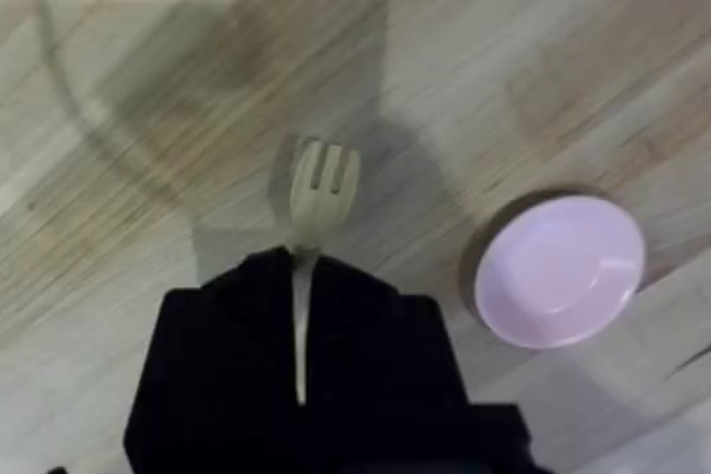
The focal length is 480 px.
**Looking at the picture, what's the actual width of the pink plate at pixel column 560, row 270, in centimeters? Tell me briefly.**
The pink plate at pixel column 560, row 270 measures 7.9 centimeters across.

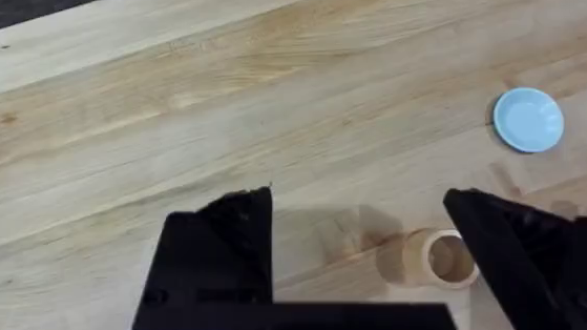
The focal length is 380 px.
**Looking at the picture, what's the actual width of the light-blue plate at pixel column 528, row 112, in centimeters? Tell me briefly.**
The light-blue plate at pixel column 528, row 112 measures 8.0 centimeters across.

